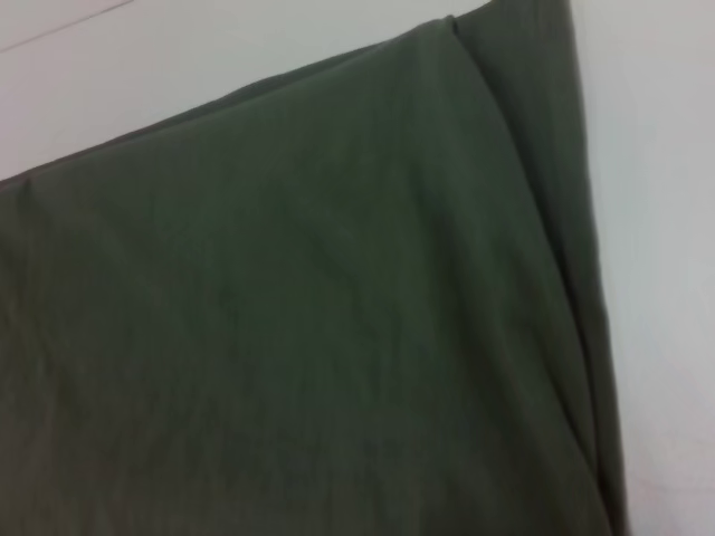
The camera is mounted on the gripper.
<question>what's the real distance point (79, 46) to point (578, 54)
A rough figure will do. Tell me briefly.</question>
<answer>roughly 12 inches</answer>
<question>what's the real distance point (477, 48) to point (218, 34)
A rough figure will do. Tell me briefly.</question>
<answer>roughly 6 inches</answer>
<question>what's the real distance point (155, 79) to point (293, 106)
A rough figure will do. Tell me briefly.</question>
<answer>roughly 4 inches</answer>
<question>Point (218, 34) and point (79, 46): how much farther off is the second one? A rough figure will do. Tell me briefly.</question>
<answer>2 inches farther.</answer>
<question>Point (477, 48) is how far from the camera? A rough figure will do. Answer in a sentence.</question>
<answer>The depth is 11 inches.</answer>
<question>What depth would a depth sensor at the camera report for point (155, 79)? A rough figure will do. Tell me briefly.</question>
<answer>Roughly 14 inches.</answer>
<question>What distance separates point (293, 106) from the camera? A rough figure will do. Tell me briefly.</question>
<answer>About 12 inches from the camera.</answer>
